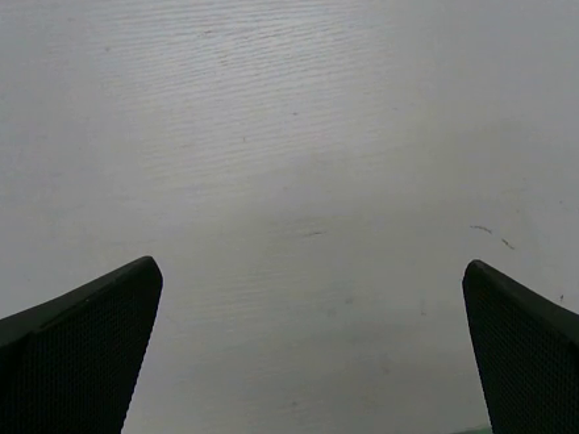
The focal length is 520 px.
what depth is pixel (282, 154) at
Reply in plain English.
It's about 34.5 centimeters away.
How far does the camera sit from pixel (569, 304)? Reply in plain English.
About 34.7 centimeters from the camera.
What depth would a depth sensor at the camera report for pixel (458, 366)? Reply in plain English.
35.3 centimeters or so.
